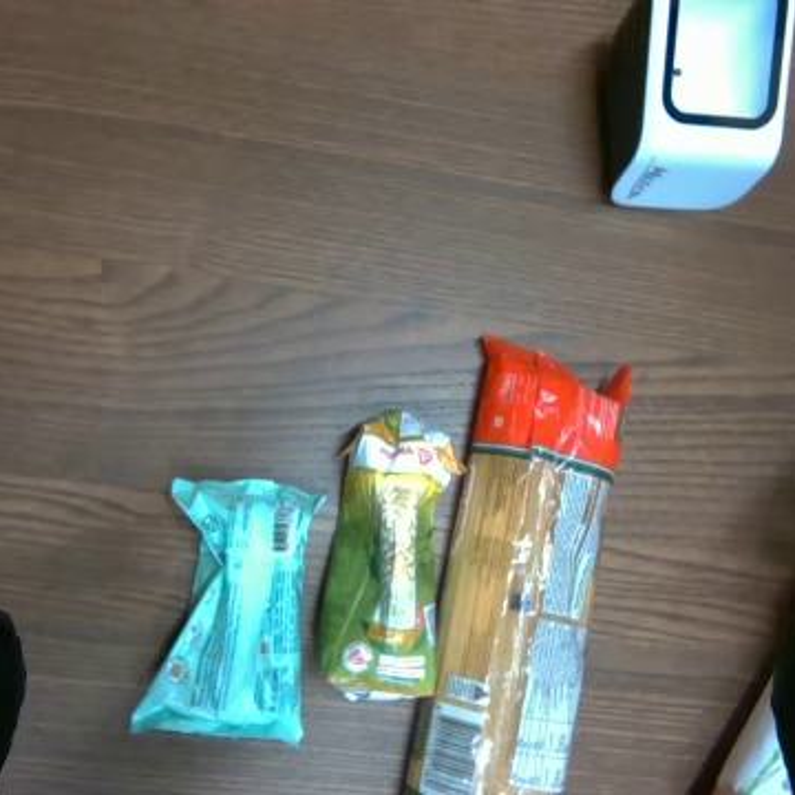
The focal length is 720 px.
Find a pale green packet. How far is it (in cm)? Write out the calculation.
Position in the image: (224, 692)
Edge pixels: (215, 733), (239, 482)
Span in pixels = √((239 - 215)² + (733 - 482)²) = 252 px
Physical span ≈ 12.0 cm
Depth = focal length · physical span / span in pixels = 720 · 12.0 / 252 = 34.3 cm
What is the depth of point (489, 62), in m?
0.47
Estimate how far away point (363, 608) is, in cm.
34.7
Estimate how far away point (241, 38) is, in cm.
44.1
